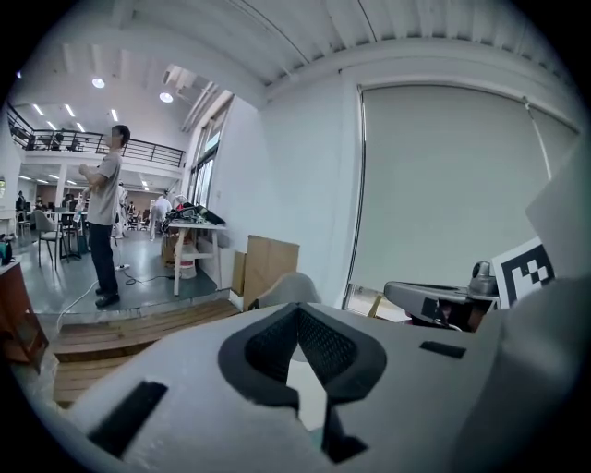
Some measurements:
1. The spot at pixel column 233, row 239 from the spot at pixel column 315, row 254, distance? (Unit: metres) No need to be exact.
1.2 m
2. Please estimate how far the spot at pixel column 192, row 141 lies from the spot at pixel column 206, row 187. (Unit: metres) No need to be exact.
3.4 m
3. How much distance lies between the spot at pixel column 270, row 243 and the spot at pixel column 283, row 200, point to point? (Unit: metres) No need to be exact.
0.4 m
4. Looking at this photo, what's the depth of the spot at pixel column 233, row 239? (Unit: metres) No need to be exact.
1.7 m
